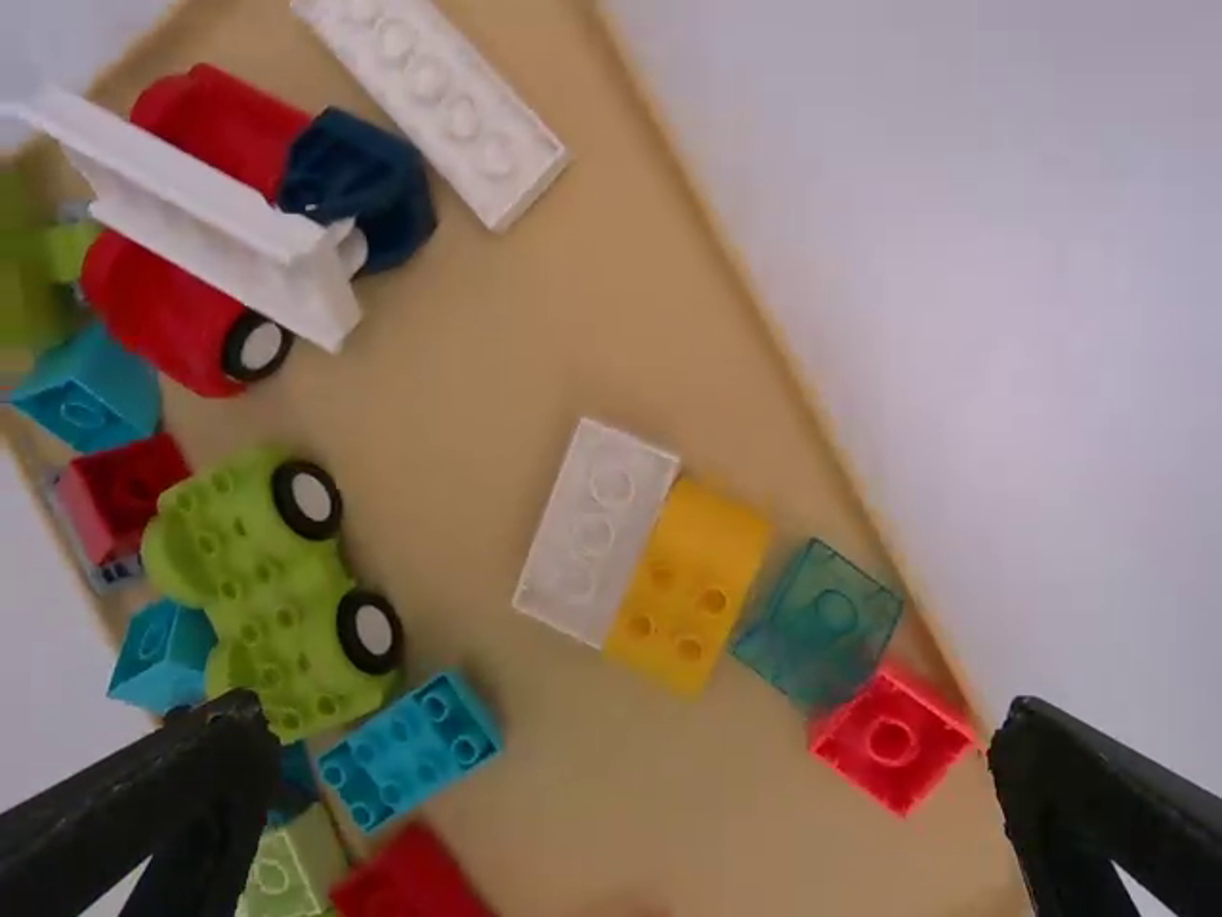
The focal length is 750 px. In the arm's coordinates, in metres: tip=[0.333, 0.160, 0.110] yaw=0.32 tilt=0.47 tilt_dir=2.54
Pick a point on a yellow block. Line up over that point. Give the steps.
Yellow block: at (692, 583)
Where the gripper would land: (755, 554)
Offset right in the picture ≈ -0.017 m
Offset up in the picture ≈ -0.008 m
Picture right, in the arm's axes = (cos(yaw), sin(yaw)) = (cos(0.32), sin(0.32)) = (0.949, 0.315)
Picture up, in the arm's axes = (-sin(yaw), cos(yaw)) = (-0.315, 0.949)
Move = offset right · picture right + offset up · picture up = -0.017 · (0.949, 0.315) + (-0.008) · (-0.315, 0.949) = (-0.014, -0.013) m
Goal = tip + move = (0.333, 0.160) + (-0.014, -0.013) = (0.319, 0.147) m
Length of the move = √((-0.014)² + (-0.013)²) = 0.019 m
Lined up before moving (within 0.02 m)? 0.019 < 0.02, so yes
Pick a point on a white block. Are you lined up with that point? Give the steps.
White block: at (596, 530)
Where the gripper would land: (755, 554)
Offset right in the picture ≈ -0.048 m
Offset up in the picture ≈ 0.004 m
Picture right, in the arm's axes = (cos(yaw), sin(yaw)) = (cos(0.32), sin(0.32)) = (0.949, 0.315)
Picture up, in the arm's axes = (-sin(yaw), cos(yaw)) = (-0.315, 0.949)
Move = offset right · picture right + offset up · picture up = -0.048 · (0.949, 0.315) + 0.004 · (-0.315, 0.949) = (-0.047, -0.011) m
Goal = tip + move = (0.333, 0.160) + (-0.047, -0.011) = (0.286, 0.149) m
Length of the move = √((-0.047)² + (-0.011)²) = 0.048 m
Lined up (within 0.02 m)? 0.048 ≥ 0.02, so no
